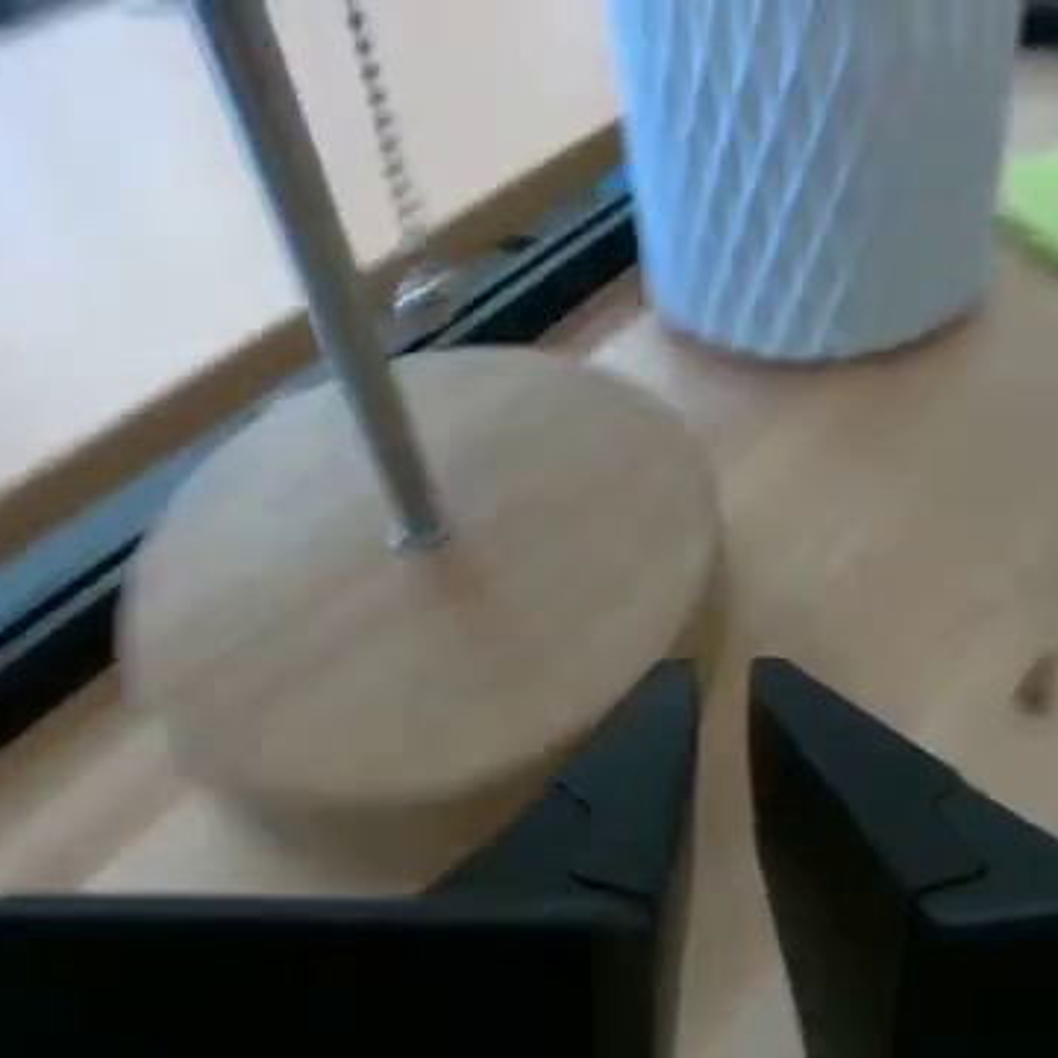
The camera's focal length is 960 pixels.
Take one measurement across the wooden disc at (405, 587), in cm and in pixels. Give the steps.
True size ≈ 14.0 cm
Opposite edges: (197, 779), (628, 383)
Size in the image = √((628 - 197)² + (779 - 383)²) = 585 px
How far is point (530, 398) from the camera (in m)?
0.26
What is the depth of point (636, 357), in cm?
32.8
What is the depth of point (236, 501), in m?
0.24
